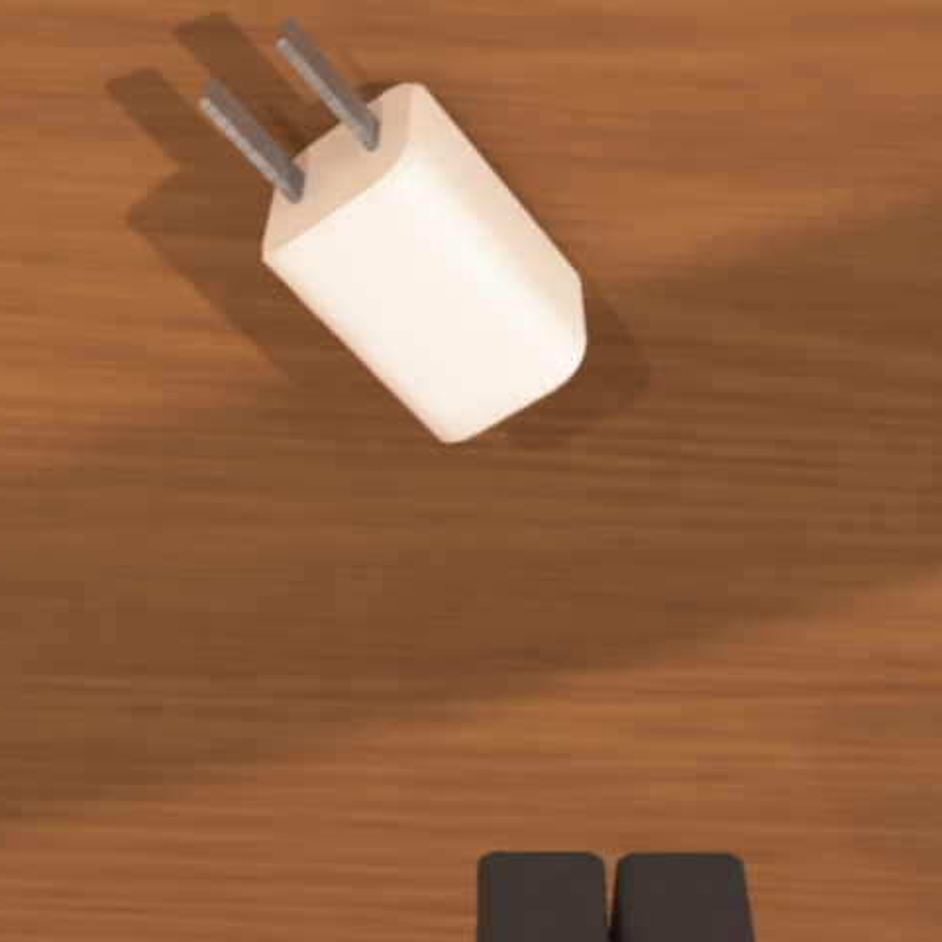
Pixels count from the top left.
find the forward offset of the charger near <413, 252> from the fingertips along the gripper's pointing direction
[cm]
Still 8.1 cm.
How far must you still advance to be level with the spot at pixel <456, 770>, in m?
About 0.109 m.
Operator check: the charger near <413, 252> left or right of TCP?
Confirmed: left.
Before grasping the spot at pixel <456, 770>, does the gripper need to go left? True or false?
true
